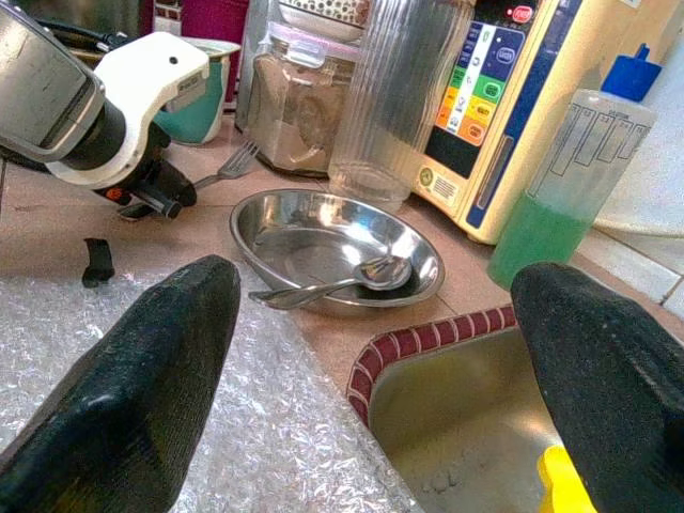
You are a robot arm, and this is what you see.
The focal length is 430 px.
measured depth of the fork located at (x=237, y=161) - 469 millimeters
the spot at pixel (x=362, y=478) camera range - 167 millimeters
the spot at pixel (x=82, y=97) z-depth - 212 millimeters
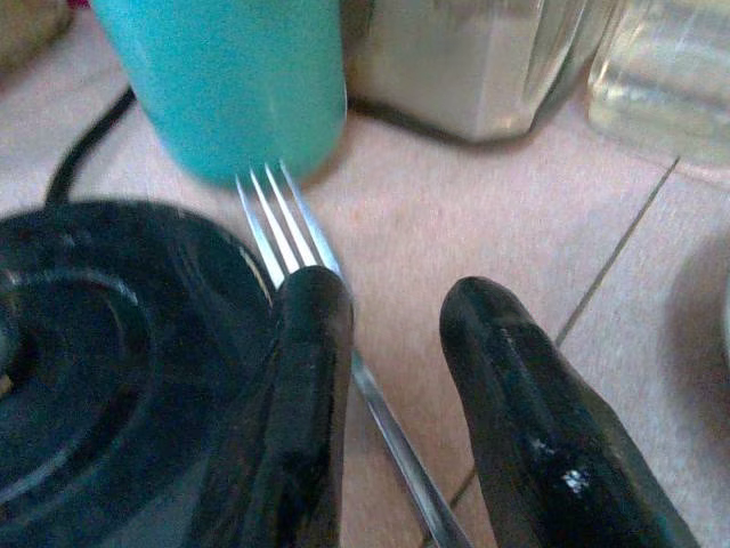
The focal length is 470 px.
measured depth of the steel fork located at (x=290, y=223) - 176 millimeters
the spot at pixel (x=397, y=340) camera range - 145 millimeters
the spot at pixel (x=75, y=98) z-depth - 247 millimeters
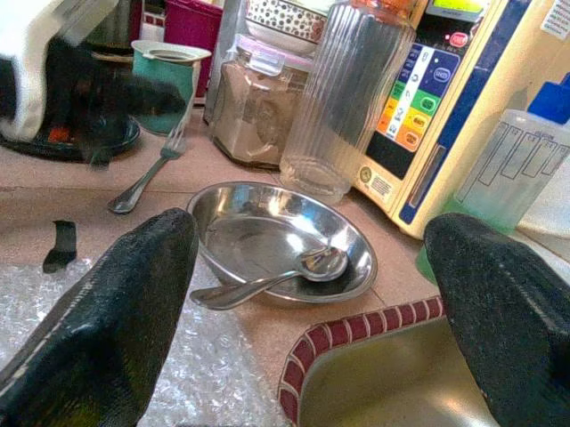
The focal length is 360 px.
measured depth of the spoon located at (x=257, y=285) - 223 millimeters
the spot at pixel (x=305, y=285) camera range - 273 millimeters
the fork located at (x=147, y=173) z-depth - 363 millimeters
